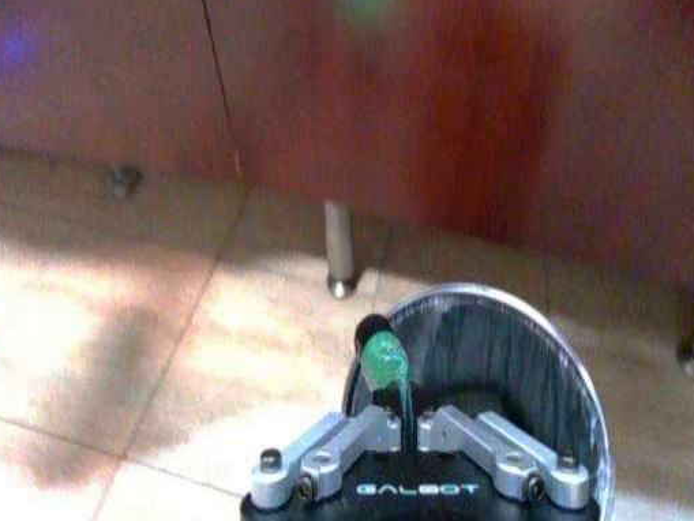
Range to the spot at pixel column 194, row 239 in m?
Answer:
roughly 0.864 m
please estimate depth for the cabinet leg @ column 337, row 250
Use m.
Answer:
roughly 0.739 m
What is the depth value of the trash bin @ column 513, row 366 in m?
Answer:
roughly 0.466 m
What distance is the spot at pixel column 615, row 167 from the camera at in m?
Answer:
roughly 0.484 m
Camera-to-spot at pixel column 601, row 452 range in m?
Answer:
roughly 0.352 m
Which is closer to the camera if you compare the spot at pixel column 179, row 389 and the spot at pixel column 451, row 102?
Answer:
the spot at pixel column 451, row 102
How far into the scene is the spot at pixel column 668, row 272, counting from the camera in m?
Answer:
roughly 0.538 m
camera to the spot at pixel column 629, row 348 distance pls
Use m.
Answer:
roughly 0.708 m
